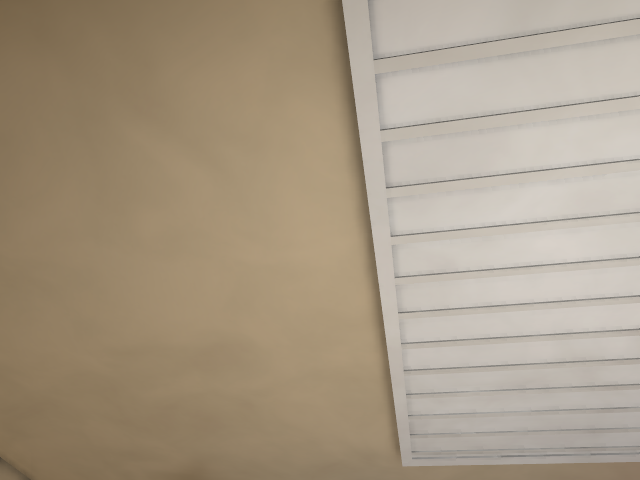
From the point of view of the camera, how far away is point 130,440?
1883 mm

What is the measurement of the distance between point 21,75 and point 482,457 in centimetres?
183.6

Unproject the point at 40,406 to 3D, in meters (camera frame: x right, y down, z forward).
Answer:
(-1.070, 0.637, 1.738)

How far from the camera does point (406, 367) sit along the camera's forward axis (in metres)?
1.37

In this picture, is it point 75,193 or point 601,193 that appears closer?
point 601,193

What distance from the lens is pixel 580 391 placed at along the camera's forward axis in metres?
1.39

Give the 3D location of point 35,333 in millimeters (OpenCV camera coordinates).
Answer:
(-898, 295, 1434)

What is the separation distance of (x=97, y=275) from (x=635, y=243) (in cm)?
133.7

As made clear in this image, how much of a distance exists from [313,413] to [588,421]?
3.044 feet

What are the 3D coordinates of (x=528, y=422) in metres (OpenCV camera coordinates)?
(0.703, 0.616, 1.531)

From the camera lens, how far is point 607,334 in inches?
47.65

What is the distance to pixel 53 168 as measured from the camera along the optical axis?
1.02m

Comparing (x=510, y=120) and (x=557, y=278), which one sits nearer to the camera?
(x=510, y=120)

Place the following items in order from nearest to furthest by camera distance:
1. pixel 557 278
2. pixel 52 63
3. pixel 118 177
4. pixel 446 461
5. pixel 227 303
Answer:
pixel 52 63, pixel 118 177, pixel 557 278, pixel 227 303, pixel 446 461

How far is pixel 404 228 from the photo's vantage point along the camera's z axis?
1.02 m

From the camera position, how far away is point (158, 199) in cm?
106.3

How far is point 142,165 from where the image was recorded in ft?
3.30

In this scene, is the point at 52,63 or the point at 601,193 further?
the point at 601,193

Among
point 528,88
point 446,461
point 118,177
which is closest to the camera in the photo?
point 528,88

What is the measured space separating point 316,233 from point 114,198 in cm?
48.3

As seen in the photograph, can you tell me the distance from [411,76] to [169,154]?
0.53m

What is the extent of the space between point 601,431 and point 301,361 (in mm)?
1046

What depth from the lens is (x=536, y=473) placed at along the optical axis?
187.4cm
